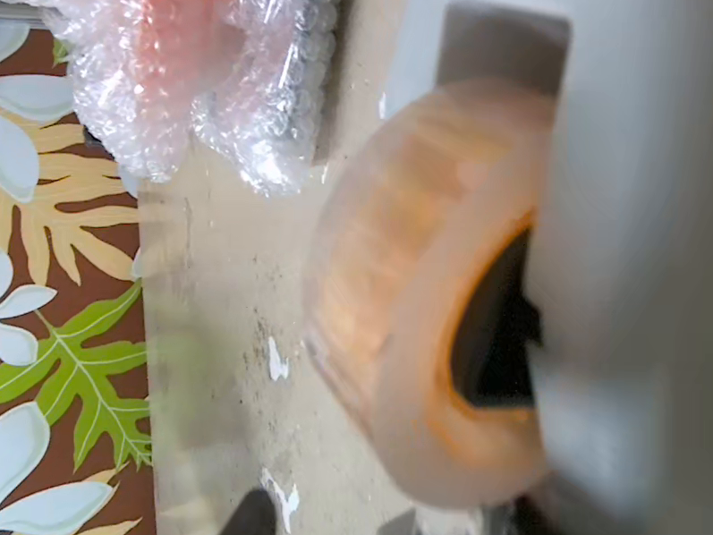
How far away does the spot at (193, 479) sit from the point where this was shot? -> Around 0.557 m.
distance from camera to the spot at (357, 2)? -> Somewhere near 0.197 m.
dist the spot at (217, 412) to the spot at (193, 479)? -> Around 0.135 m, point to point.
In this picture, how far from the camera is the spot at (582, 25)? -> Maybe 0.054 m.
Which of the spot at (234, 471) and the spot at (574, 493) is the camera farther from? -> The spot at (234, 471) is farther.
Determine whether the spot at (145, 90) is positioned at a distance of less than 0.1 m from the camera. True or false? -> False.
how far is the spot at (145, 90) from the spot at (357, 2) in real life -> Straight line: 0.078 m.
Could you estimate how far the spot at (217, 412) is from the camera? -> Depth: 0.452 m.
